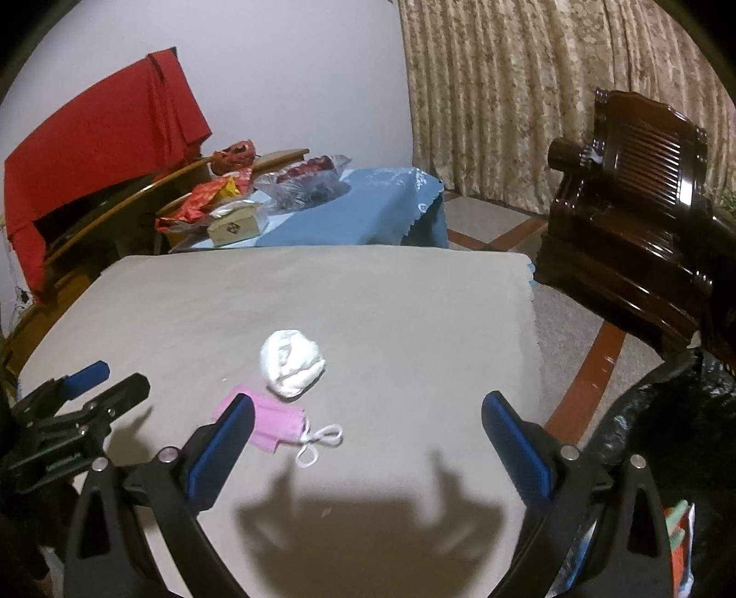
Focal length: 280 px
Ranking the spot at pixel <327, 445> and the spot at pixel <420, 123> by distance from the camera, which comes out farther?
The spot at pixel <420, 123>

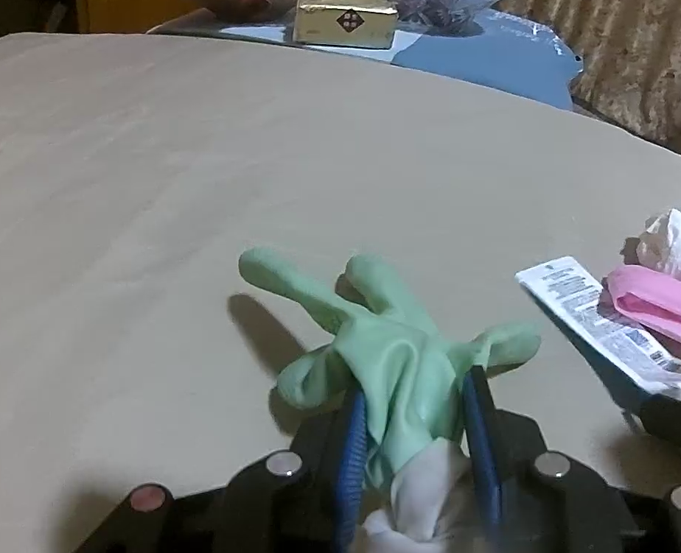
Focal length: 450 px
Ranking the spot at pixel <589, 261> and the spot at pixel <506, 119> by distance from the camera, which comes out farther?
The spot at pixel <506, 119>

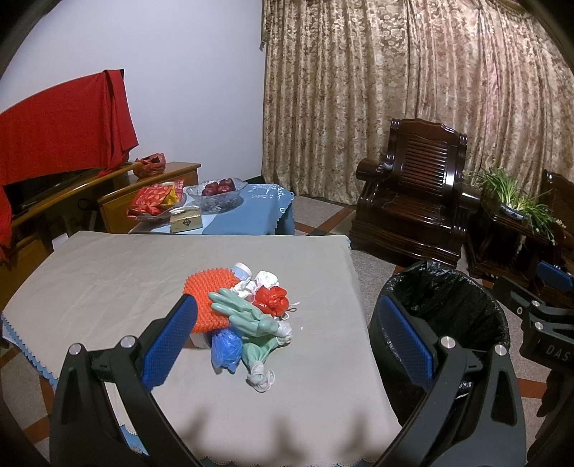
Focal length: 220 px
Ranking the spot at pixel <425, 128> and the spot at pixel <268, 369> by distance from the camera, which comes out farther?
The spot at pixel <425, 128>

